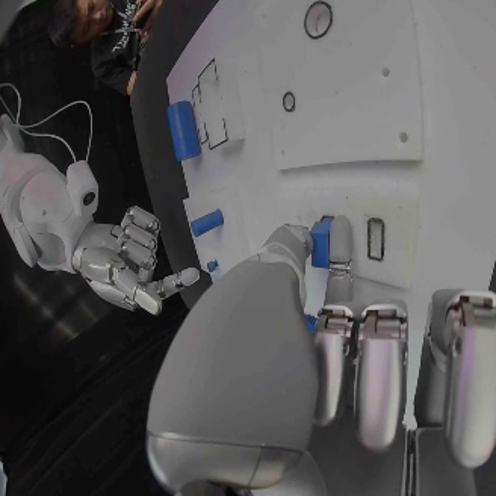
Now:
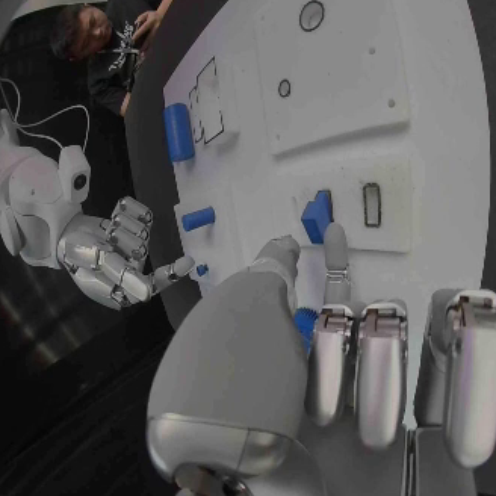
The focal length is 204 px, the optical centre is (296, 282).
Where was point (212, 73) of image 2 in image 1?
[213, 75]
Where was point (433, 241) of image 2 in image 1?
[434, 280]
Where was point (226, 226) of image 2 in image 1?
[234, 231]
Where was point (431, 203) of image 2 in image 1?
[436, 244]
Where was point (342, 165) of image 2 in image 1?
[348, 195]
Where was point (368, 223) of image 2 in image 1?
[371, 255]
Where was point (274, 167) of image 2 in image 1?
[280, 180]
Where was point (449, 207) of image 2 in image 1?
[454, 252]
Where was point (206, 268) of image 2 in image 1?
[216, 264]
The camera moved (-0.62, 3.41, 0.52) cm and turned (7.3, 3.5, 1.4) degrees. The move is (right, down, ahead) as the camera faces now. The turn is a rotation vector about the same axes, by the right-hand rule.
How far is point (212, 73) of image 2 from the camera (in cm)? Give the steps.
Same point in image 1: (213, 75)
Lens distortion: too large to triangulate
Estimated depth ≈ 15.4 cm
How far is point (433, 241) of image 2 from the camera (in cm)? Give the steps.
Same point in image 1: (434, 280)
Lens distortion: too large to triangulate
Estimated depth ≈ 11.7 cm
